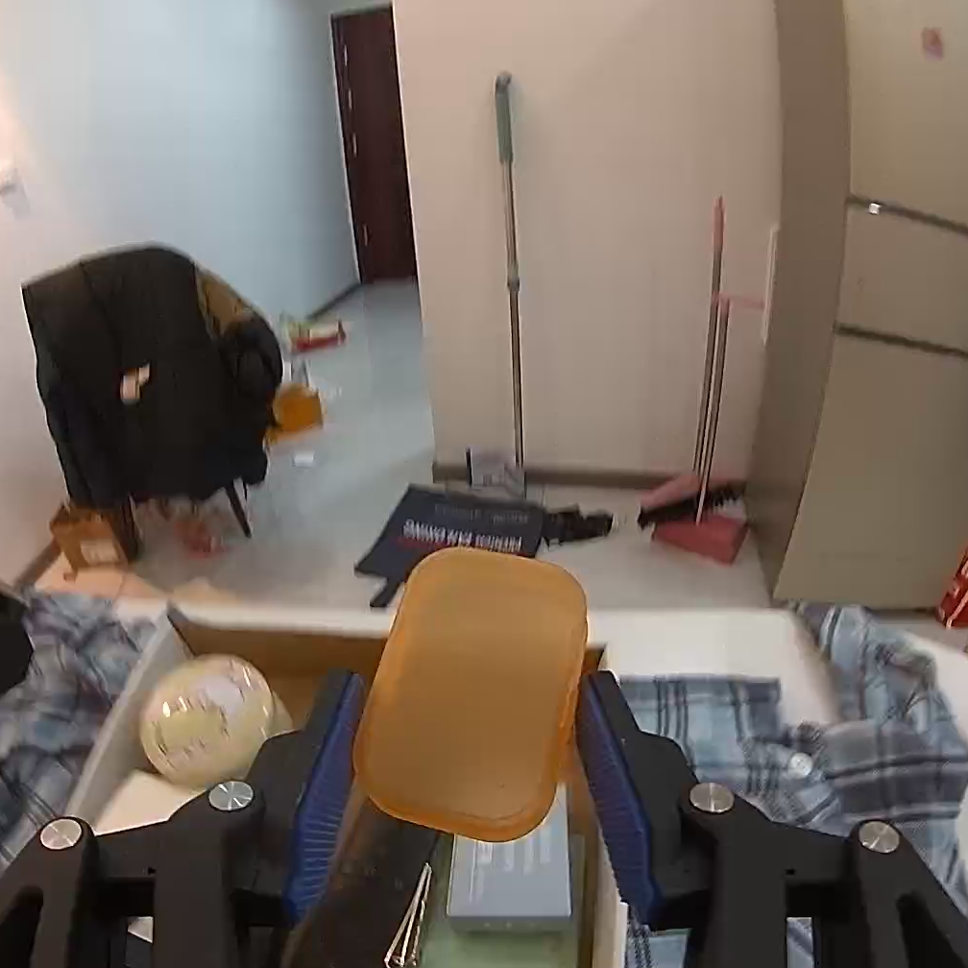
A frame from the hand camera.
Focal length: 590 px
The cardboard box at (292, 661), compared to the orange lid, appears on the left side in the image.
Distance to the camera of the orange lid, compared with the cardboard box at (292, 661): closer.
